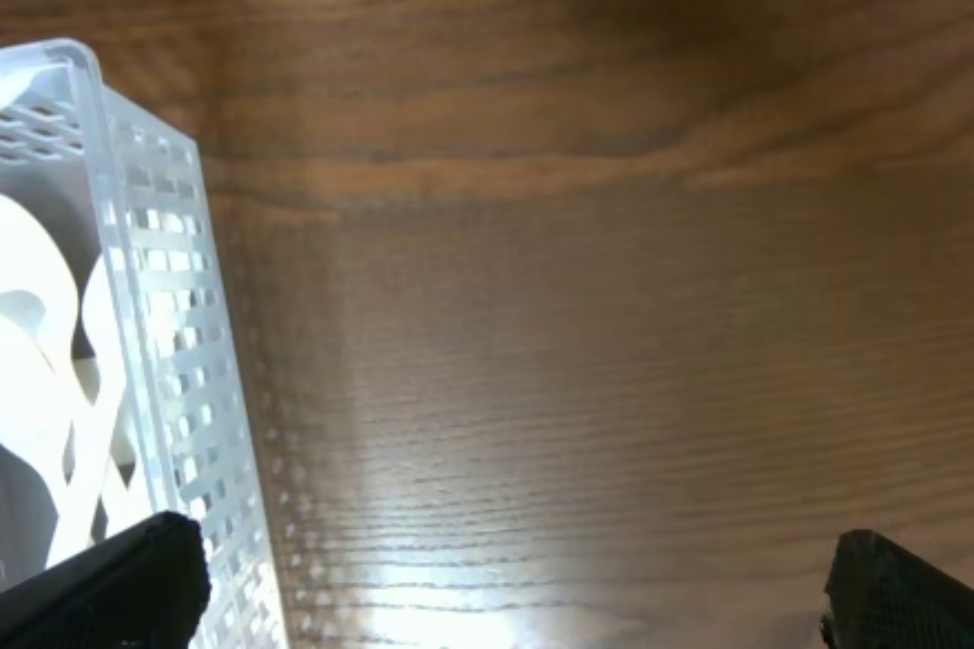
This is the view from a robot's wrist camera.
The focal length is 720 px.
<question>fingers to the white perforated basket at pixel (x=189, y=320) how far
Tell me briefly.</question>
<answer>Roughly 190 mm.</answer>
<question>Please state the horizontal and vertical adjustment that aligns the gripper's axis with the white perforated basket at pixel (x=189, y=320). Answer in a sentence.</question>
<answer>Shift 112 mm to the left and 32 mm down.</answer>
